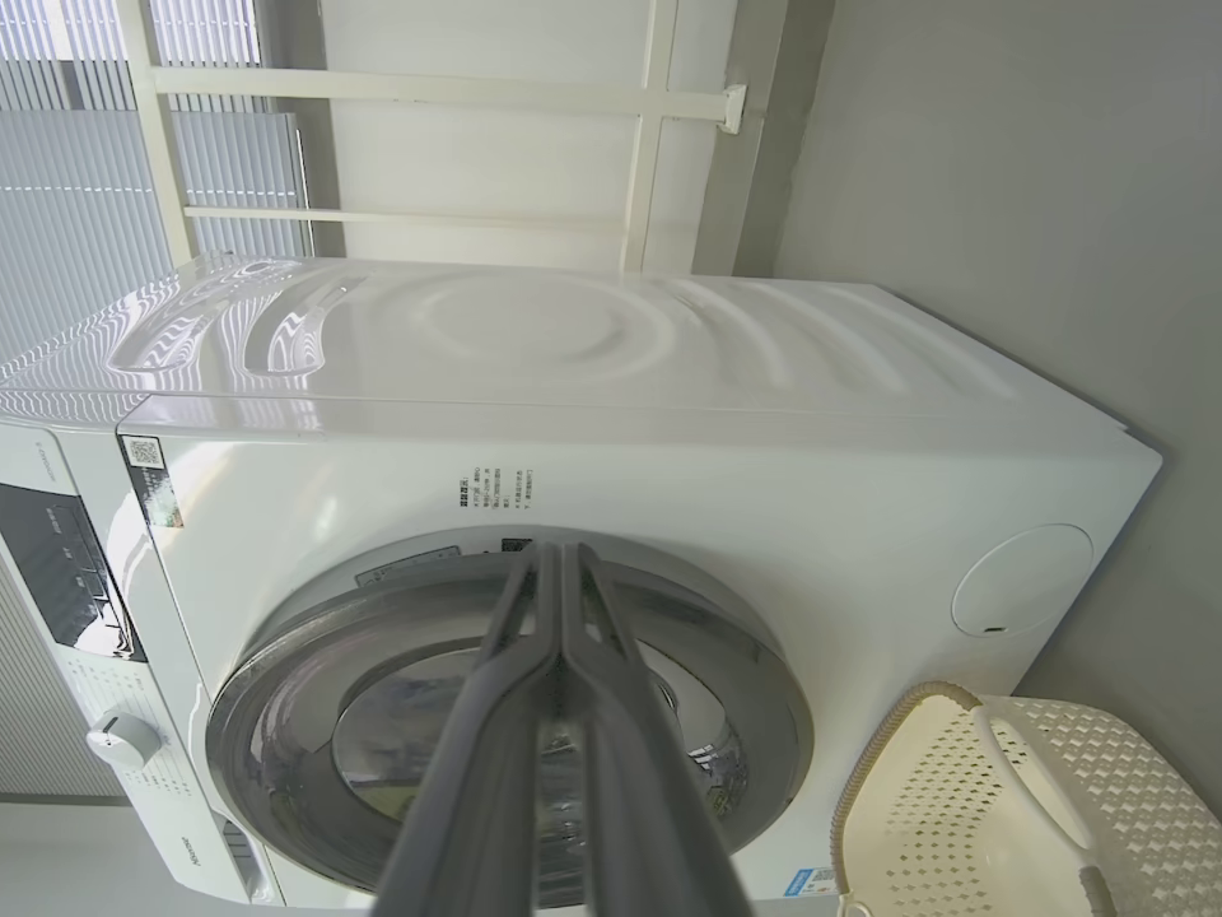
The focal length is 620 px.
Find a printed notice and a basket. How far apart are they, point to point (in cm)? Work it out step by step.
Printed notice: pixel (498, 485), depth ≈ 37.2 cm
Basket: pixel (974, 810), depth ≈ 53.1 cm
Gap in the image plane ≈ 50.4 cm
Depth gap = 53.1 - 37.2 = 15.9 cm
Total distance = sqrt(gap in the image plane^2 + depth gap^2) = sqrt(50.4^2 + 15.9^2) = 52.8 cm
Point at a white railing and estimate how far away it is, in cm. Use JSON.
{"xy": [646, 99], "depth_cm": 93.0}
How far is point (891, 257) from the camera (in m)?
0.724
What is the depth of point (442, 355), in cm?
45.3
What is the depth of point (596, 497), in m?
0.379
